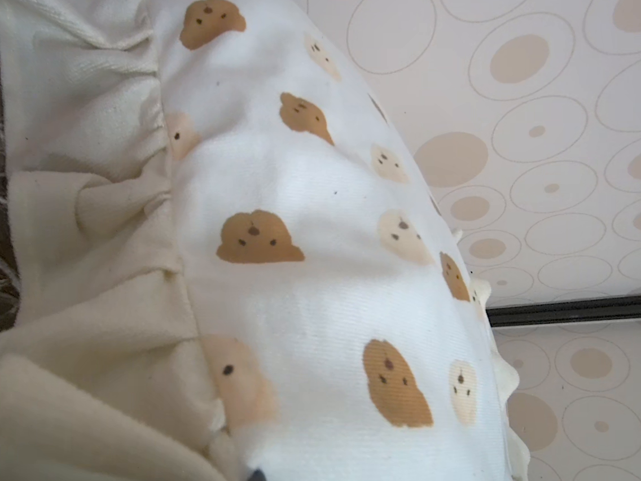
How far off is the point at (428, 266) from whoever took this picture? Maybe 20.6 cm.
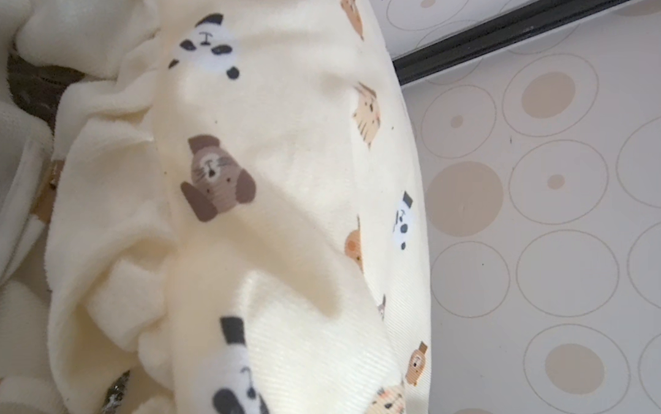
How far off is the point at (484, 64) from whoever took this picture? Maybe 71.4 cm.
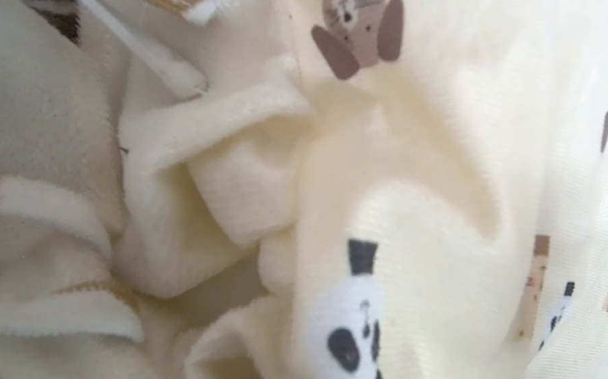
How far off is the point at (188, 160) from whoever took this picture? Maybe 11.2 cm.
